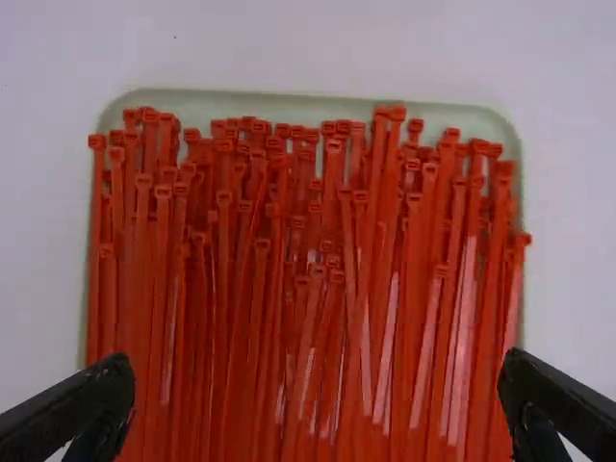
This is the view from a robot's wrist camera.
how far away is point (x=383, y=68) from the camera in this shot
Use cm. about 24.7 cm
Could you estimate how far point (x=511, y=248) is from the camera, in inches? about 9.1 in
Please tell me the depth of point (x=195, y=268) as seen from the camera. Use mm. about 220 mm
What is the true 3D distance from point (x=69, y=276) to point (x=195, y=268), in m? about 0.078 m
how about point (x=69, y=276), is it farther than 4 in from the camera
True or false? true
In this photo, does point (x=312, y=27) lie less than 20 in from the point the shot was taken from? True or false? true
